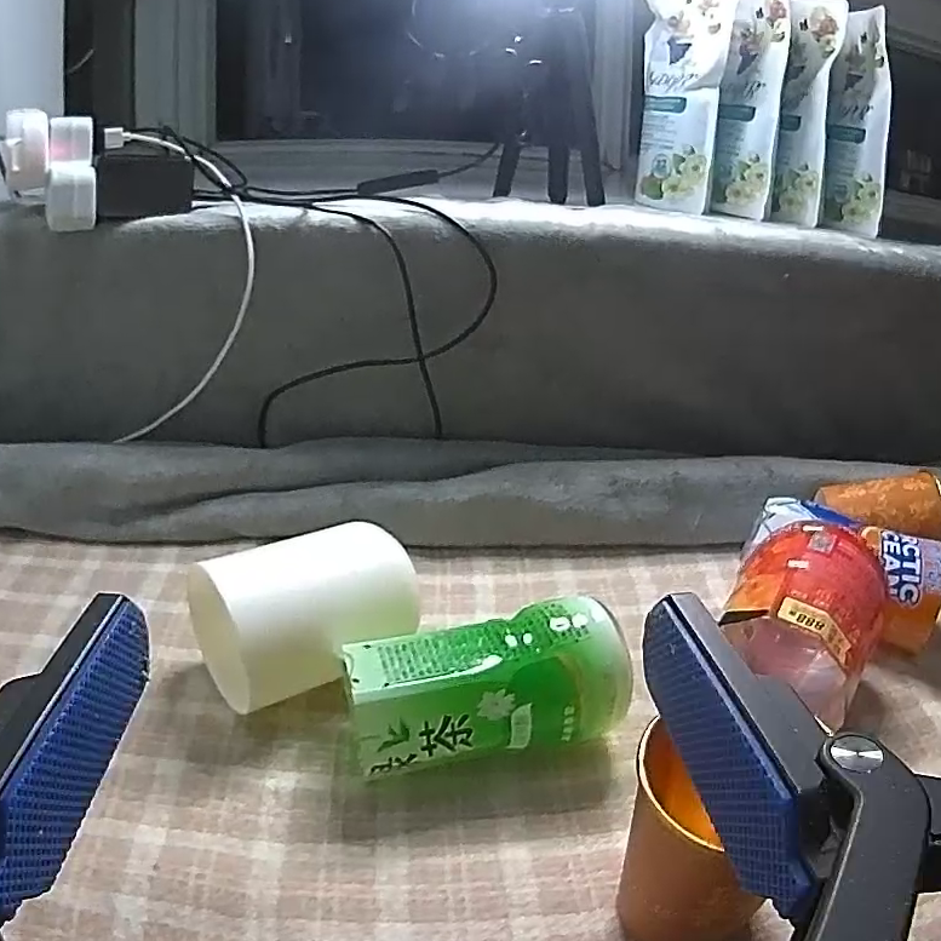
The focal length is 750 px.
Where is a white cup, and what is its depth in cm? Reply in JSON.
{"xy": [273, 615], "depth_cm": 29.4}
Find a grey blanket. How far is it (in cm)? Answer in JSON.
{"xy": [441, 495], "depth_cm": 43.6}
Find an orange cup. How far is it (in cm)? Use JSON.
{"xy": [683, 900], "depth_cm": 17.9}
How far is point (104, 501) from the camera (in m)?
0.43
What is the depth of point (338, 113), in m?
1.14
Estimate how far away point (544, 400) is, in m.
0.46
